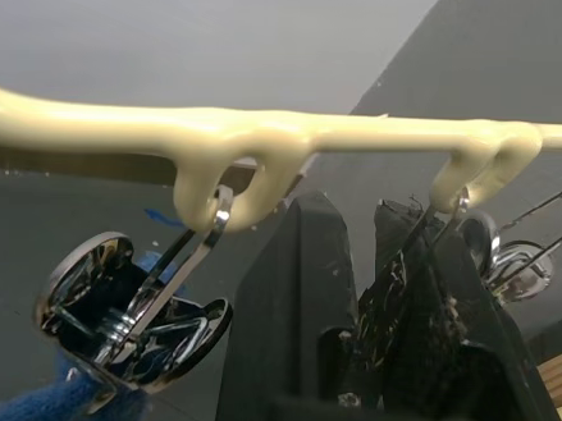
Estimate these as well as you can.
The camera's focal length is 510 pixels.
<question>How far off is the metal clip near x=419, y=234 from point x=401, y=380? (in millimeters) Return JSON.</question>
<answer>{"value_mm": 24}</answer>
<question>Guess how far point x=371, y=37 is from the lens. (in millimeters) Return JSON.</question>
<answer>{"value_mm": 944}</answer>
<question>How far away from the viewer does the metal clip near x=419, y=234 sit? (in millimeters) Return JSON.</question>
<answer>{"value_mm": 84}</answer>
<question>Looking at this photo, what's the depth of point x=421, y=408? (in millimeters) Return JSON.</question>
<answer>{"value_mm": 69}</answer>
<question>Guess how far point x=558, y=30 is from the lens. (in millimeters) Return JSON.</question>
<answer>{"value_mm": 782}</answer>
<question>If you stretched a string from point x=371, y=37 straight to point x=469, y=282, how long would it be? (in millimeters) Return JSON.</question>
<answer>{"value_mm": 946}</answer>
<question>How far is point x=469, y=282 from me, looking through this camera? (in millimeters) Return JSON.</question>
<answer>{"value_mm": 74}</answer>
